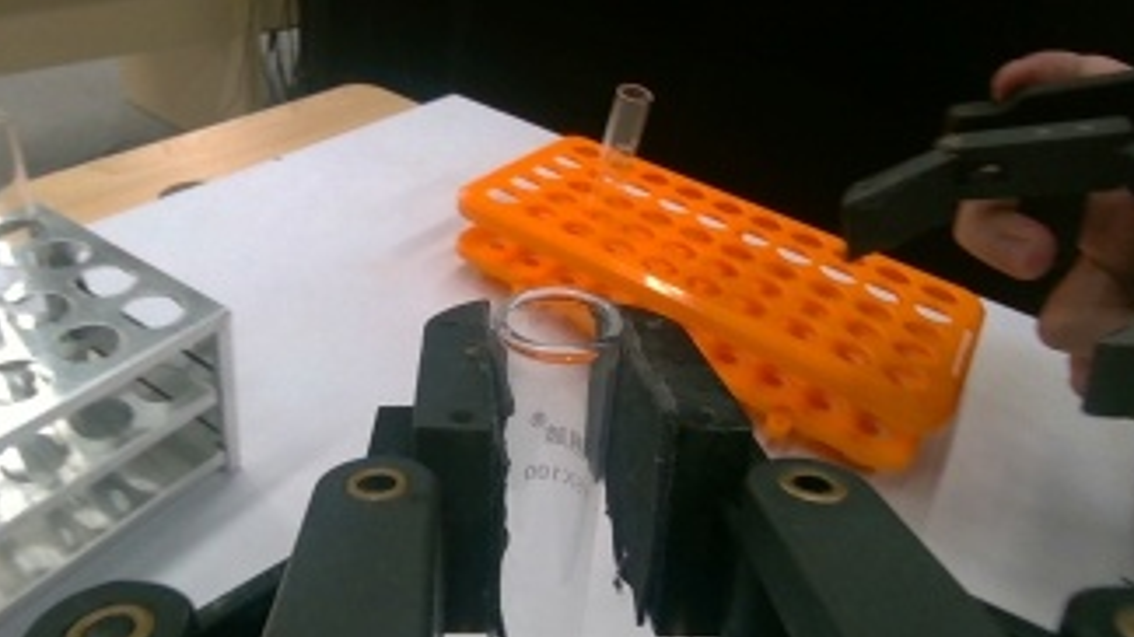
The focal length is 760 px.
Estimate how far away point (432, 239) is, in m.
0.44
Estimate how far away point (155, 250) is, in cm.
39.9
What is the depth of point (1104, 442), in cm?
37.0
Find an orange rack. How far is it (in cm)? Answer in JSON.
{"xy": [838, 337], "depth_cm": 32.7}
